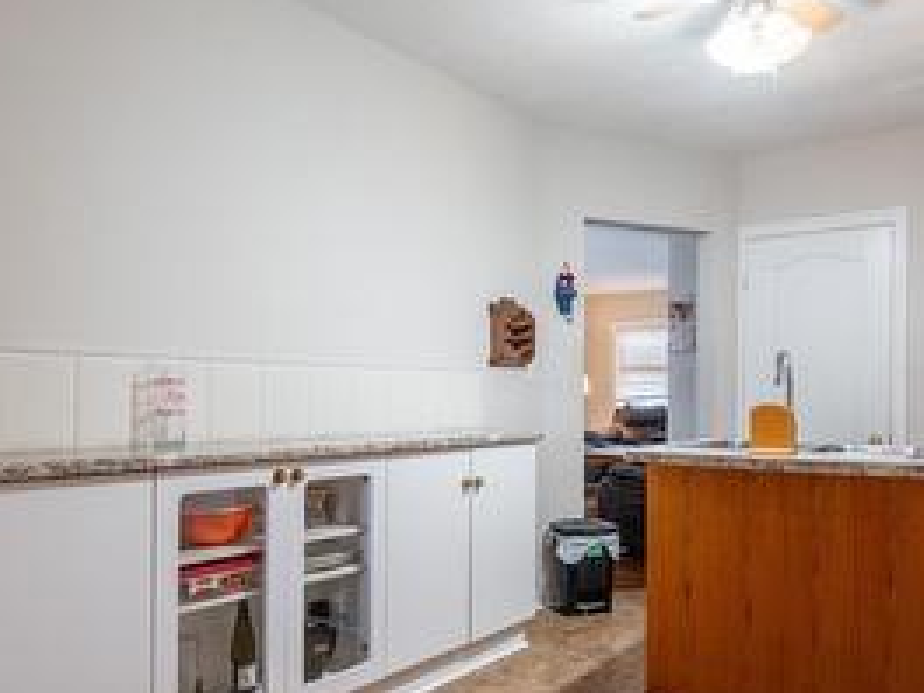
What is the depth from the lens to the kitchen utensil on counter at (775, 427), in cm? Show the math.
Edges: (772, 401), (772, 453)
Physical size parallel to the image plane ≈ 17.5 cm
Size in the image = 453 − 401 = 52 px
Focal length ≈ 780 px
Depth = focal length × physical size ÷ size in the image = 780 × 17.5 ÷ 52 = 262.5 cm
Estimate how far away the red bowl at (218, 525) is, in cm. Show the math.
Edges: (182, 528), (253, 523)
Physical size parallel to the image plane ≈ 20.0 cm
Size in the image = √((253 − 182)² + (528 − 523)²) = 71 px
Depth = focal length × physical size ÷ size in the image = 780 × 20.0 ÷ 71 = 219.7 cm
